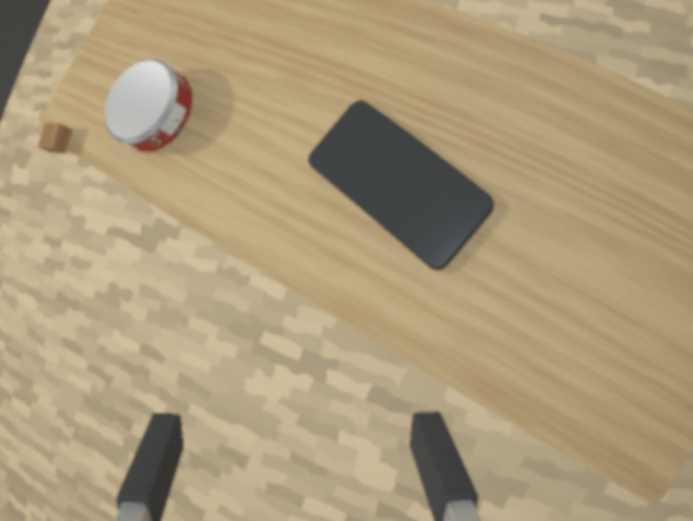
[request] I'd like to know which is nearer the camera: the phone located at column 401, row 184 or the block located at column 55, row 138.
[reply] The phone is closer.
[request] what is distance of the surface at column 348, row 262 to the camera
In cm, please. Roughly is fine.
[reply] Close to 43 cm.
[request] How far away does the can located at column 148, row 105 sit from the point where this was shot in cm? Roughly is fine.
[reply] Close to 47 cm.
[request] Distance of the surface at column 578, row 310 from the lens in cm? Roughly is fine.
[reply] The surface at column 578, row 310 sits about 37 cm away.
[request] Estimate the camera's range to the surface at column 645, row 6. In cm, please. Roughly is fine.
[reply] Around 38 cm.
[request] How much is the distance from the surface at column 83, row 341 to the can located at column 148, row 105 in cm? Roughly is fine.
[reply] About 23 cm, straight-line.
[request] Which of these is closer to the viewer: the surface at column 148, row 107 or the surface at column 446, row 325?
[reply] The surface at column 446, row 325 is in front.
